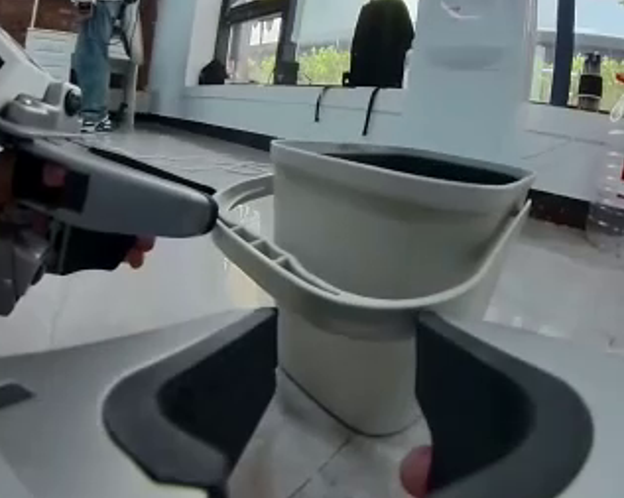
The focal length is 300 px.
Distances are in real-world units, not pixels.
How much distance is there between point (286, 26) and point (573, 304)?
7.054ft

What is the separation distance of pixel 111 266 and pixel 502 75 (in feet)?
2.565

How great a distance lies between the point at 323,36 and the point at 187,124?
134.7 cm

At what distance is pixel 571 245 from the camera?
24.38 inches

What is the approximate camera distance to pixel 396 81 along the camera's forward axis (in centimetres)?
112.4

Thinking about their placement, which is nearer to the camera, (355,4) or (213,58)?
(355,4)

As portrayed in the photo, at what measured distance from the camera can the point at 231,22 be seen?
82.13 inches

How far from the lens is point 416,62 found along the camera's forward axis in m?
0.651

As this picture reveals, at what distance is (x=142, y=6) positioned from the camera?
92.29 inches

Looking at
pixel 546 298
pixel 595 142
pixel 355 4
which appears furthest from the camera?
pixel 355 4

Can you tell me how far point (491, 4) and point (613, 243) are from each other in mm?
703

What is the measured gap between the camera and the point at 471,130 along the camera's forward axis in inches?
24.25

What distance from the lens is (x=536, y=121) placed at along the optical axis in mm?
729

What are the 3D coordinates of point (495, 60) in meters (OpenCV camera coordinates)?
(0.432, -0.426, 0.519)

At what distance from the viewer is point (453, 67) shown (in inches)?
23.30

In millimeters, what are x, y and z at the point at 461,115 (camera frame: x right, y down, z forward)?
(371, -319, 620)

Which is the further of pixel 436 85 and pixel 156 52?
pixel 156 52

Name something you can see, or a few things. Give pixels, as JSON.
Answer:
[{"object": "loop handle", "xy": [290, 268]}]
